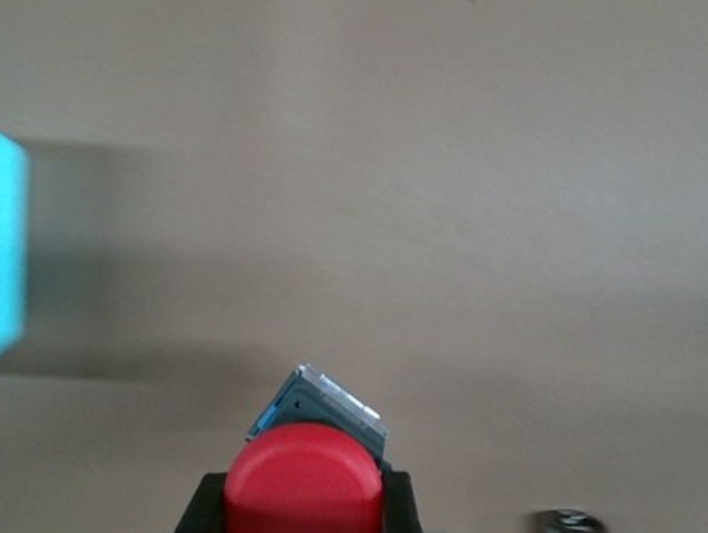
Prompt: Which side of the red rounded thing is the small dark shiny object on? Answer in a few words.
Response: to its right

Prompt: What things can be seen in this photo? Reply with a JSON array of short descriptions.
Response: ["cyan object", "red rounded object with black sides", "small grey and clear object", "small dark shiny object", "beige-grey surface"]

Prompt: In this picture, how far from the camera is the spot at (91, 247), in centimeters?
Response: ~28.8 centimeters

Prompt: How far does the camera sit from the spot at (96, 5), in centimeters?
Response: ~28.1 centimeters

Prompt: depth from camera for the red button at (304, 506)
Use centimeters.
Response: ~13.9 centimeters

Prompt: Looking at this photo, what's the depth of the spot at (606, 367), in centimeters?
Response: ~31.7 centimeters

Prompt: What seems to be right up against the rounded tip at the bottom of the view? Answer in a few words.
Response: a small grey piece with a clear edge

